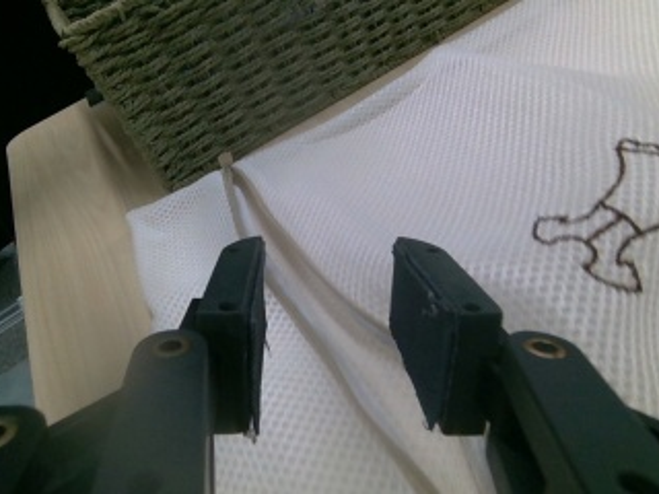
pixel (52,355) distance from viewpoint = 0.238 meters
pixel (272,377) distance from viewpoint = 0.191 meters
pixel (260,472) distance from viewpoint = 0.166 meters
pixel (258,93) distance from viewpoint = 0.305 meters
